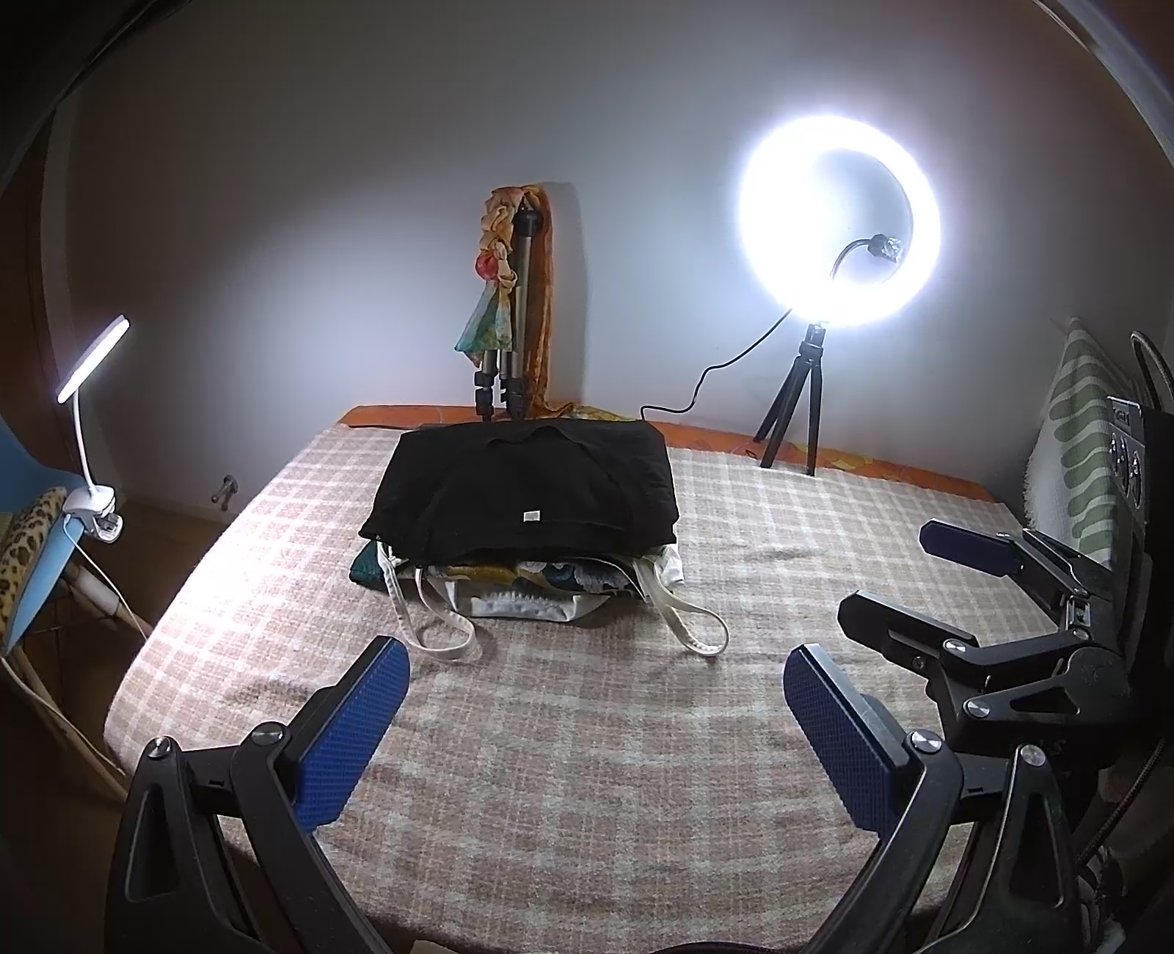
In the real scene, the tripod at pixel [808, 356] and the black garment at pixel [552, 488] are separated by 0.38 m, point to point.
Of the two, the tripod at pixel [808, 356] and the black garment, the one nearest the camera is the black garment.
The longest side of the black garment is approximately 0.25 m.
